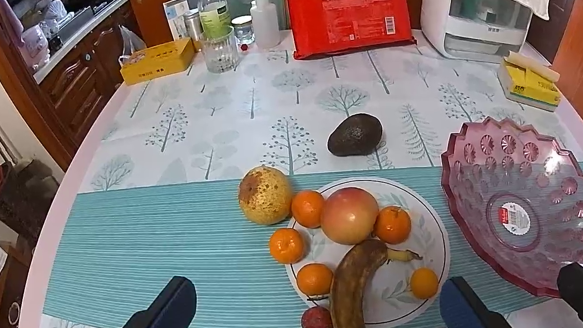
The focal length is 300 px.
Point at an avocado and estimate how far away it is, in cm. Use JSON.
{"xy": [359, 134], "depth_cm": 40.4}
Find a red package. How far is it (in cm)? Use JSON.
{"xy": [340, 17], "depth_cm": 54.9}
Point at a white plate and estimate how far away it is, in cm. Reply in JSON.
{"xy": [391, 304], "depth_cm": 31.1}
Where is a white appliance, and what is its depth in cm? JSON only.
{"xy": [467, 24], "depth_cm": 51.0}
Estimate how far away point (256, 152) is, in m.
0.453
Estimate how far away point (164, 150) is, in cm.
47.0
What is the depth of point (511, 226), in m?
0.349
